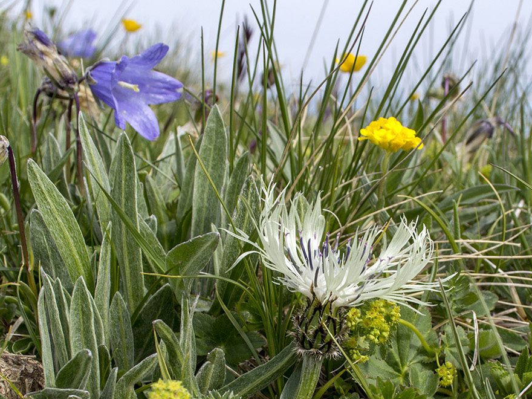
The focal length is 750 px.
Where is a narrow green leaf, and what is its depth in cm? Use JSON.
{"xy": [119, 227], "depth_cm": 25.1}
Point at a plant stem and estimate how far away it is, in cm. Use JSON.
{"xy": [20, 220], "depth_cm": 23.6}
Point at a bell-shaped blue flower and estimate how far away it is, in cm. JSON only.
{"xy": [135, 89], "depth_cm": 30.4}
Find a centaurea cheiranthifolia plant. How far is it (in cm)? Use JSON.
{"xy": [333, 279], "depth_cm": 21.4}
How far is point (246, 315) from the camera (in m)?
0.26
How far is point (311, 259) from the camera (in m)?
0.22
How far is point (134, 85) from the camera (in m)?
0.31
